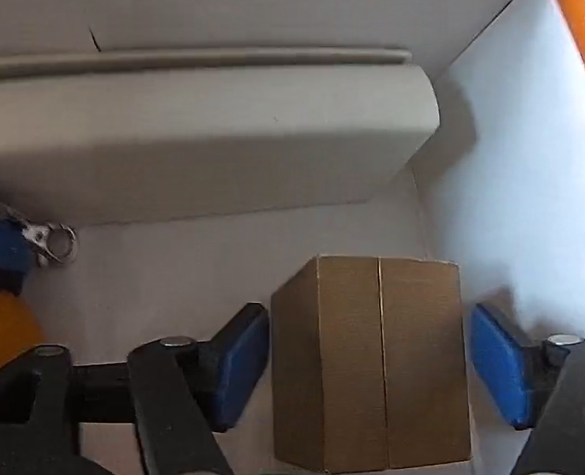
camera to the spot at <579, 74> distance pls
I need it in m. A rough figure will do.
approx. 0.14 metres
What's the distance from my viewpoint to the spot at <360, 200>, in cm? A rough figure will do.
approx. 22 centimetres
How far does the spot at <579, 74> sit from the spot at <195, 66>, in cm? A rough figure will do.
approx. 11 centimetres
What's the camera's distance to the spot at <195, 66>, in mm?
approx. 159 millimetres
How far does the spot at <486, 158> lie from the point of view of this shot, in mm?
approx. 188 millimetres
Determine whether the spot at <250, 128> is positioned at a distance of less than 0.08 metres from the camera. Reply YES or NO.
NO
